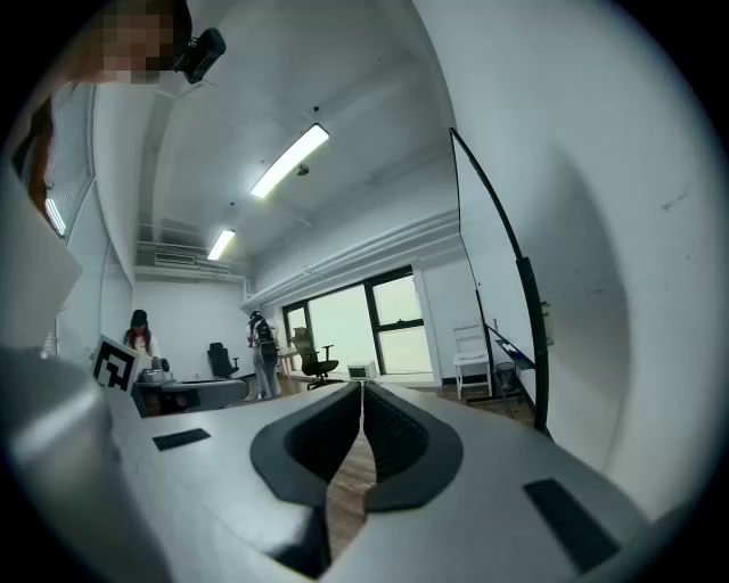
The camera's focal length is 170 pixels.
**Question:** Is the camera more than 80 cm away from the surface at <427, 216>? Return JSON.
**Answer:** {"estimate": true}

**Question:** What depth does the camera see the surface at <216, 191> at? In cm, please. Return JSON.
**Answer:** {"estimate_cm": 210.9}

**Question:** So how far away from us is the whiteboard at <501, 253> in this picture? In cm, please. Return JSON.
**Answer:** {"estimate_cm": 56.6}

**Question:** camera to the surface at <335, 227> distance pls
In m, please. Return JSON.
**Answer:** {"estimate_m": 2.972}

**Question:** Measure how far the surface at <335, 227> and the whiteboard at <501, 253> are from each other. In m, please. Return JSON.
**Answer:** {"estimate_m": 2.840}

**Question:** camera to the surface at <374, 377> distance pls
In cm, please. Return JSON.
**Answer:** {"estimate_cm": 279.5}

